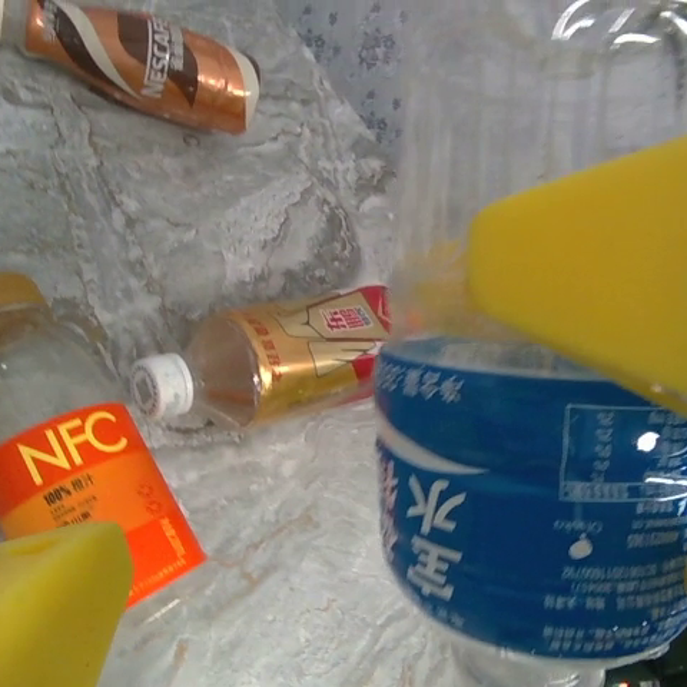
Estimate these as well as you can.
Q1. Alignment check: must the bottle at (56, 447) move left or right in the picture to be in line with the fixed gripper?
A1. right

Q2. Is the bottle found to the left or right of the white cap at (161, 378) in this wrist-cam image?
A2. left

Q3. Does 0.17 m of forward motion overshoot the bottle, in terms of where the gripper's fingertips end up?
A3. yes

